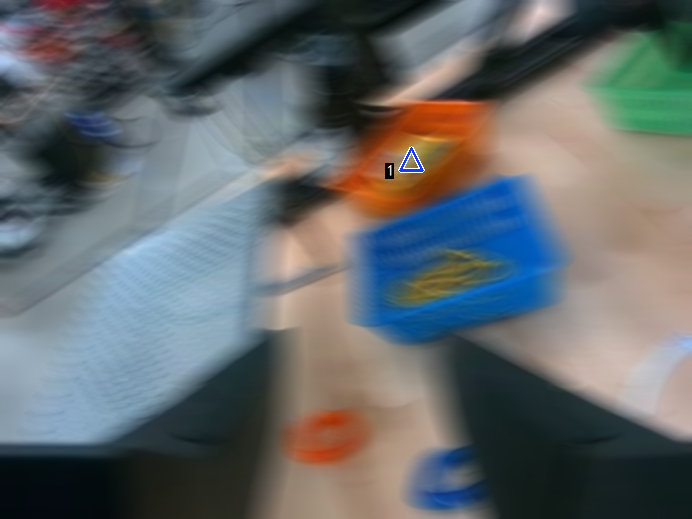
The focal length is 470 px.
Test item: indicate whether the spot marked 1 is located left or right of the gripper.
Right.
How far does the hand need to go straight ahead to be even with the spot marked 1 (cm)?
41.0 cm.
